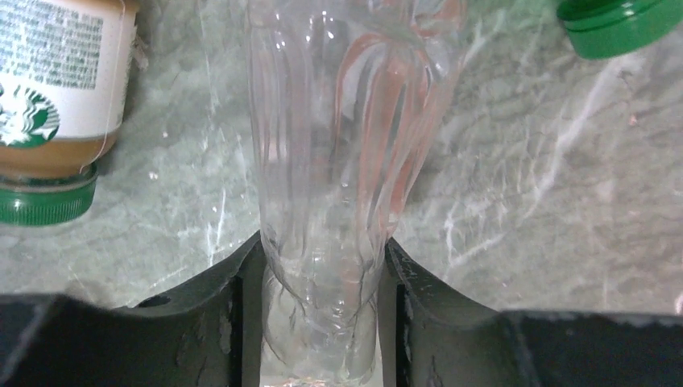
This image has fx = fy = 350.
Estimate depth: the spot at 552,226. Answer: 165 mm.
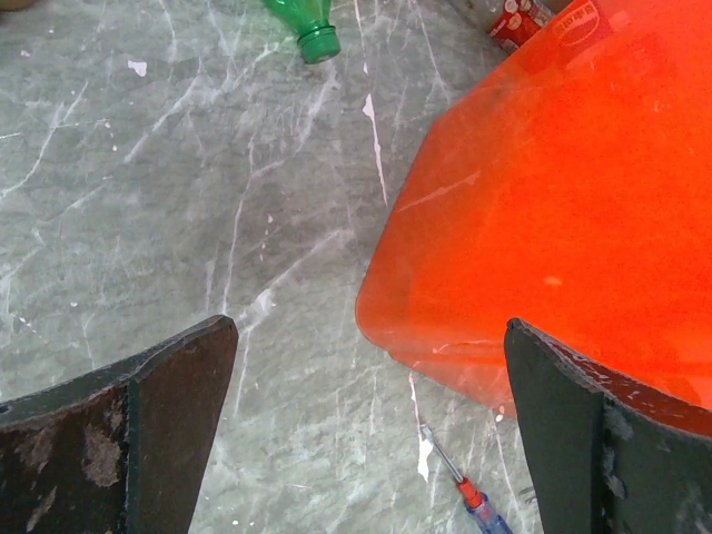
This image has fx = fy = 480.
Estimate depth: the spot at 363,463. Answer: 364 mm.
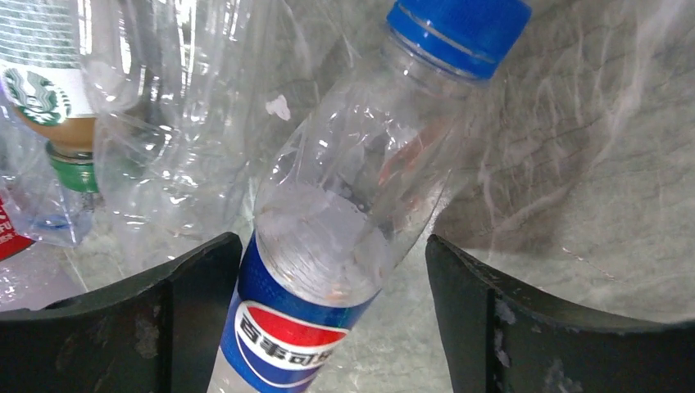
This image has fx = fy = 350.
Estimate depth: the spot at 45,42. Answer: 125 mm.
